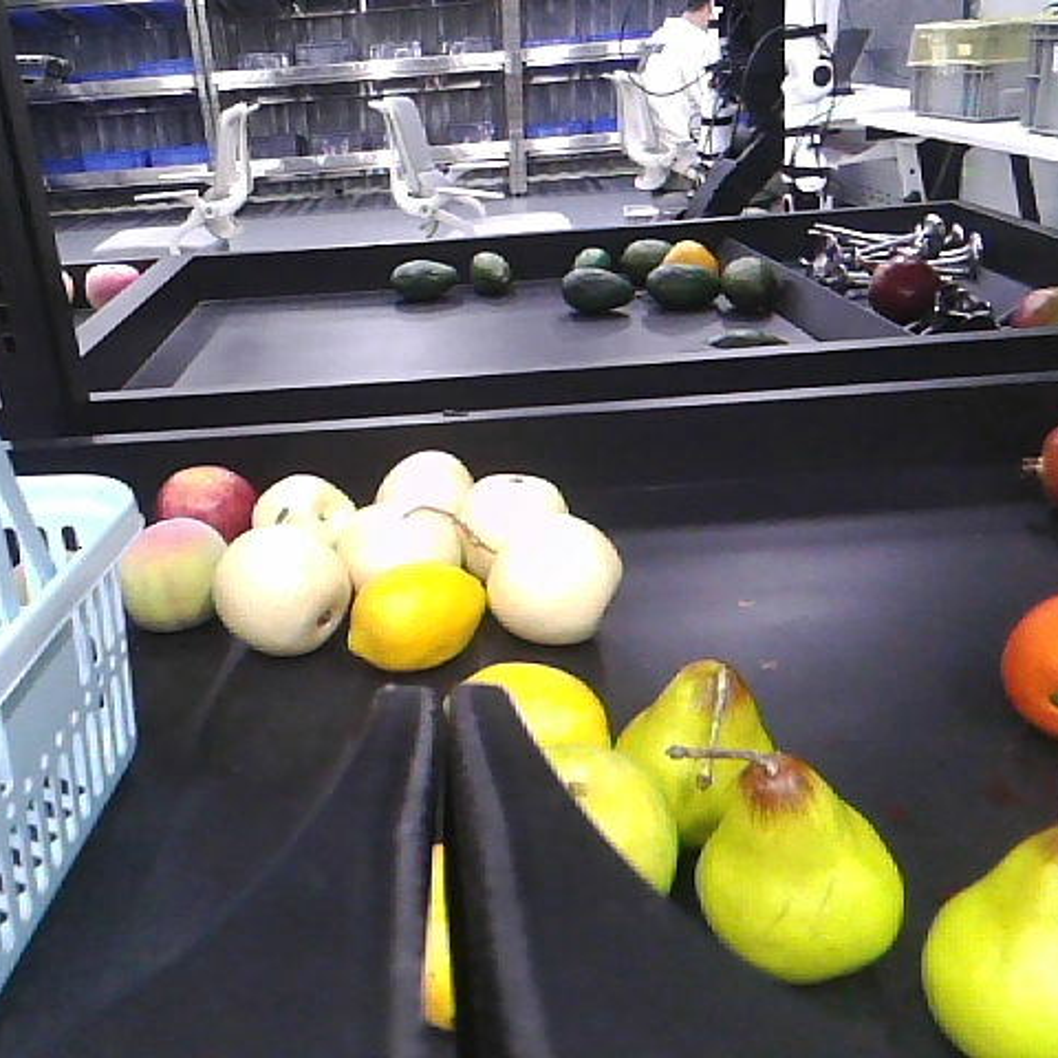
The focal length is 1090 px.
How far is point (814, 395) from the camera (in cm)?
88.2
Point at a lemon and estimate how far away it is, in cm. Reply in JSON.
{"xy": [417, 611], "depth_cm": 64.6}
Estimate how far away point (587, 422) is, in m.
0.891
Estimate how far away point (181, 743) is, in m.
0.618
